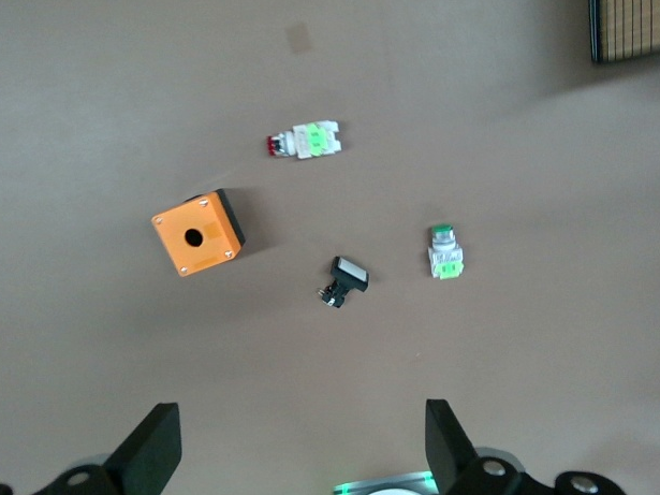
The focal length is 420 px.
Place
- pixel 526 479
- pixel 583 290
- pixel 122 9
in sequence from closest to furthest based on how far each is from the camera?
pixel 526 479
pixel 122 9
pixel 583 290

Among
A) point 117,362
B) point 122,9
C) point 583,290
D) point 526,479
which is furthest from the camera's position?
point 117,362

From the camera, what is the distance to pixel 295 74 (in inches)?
18.77

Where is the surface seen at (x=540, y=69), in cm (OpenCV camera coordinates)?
(24.1, -20.4, 47.3)

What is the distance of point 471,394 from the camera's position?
0.601 meters

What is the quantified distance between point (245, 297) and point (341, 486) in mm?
353

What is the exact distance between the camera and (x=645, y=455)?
0.631 metres

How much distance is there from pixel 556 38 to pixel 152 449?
545 millimetres

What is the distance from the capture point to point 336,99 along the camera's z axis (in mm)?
484

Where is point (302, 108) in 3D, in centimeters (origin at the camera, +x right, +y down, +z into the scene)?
(-3.3, -16.2, 48.8)

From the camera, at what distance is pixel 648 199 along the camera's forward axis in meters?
0.514

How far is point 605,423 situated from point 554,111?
1.537 feet

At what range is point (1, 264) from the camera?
21.55 inches

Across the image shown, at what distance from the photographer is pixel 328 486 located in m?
0.654

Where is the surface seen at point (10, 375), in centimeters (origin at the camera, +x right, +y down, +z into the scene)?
(-46.3, 18.5, 59.7)

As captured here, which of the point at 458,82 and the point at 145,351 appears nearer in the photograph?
the point at 458,82

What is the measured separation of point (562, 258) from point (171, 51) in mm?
543

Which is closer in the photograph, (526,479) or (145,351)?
(526,479)

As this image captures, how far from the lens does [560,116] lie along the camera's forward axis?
487 millimetres

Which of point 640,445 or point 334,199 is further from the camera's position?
point 640,445

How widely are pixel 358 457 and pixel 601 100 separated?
0.588m

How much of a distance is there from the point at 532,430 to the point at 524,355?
13.2cm

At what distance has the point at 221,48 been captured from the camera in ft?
1.540
